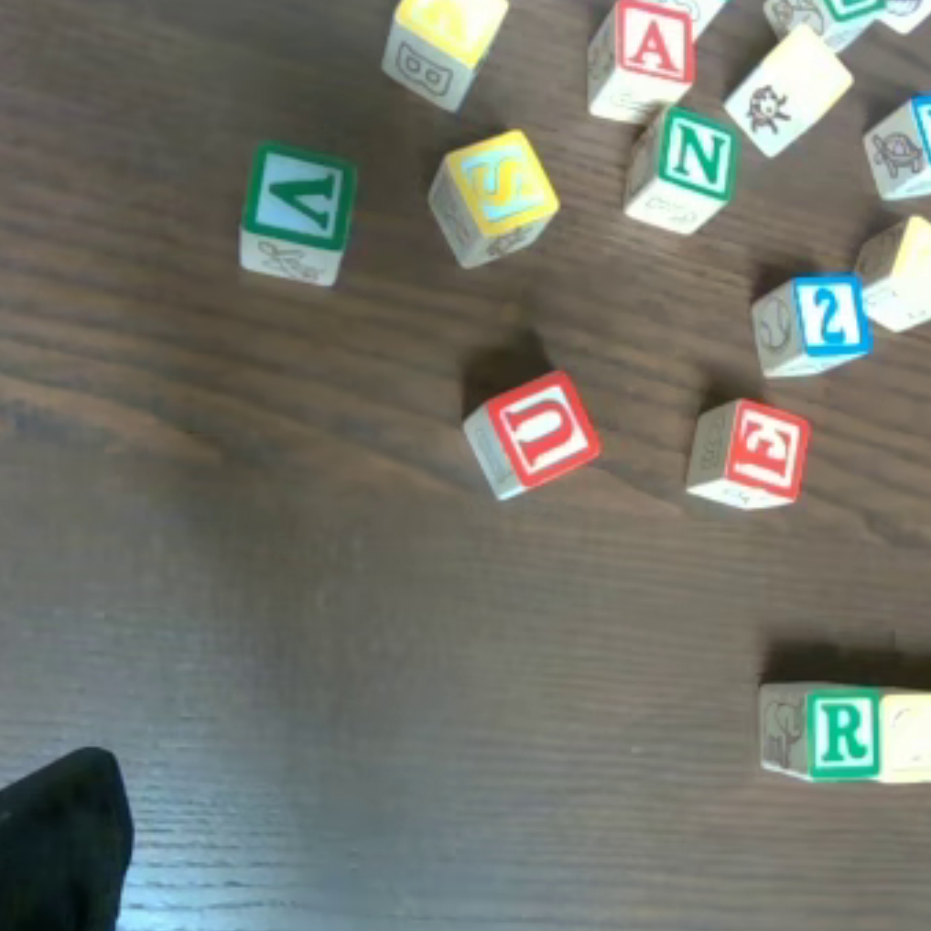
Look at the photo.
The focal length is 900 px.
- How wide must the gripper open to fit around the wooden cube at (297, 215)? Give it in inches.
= 1.2
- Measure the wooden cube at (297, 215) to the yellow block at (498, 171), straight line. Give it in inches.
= 2.6
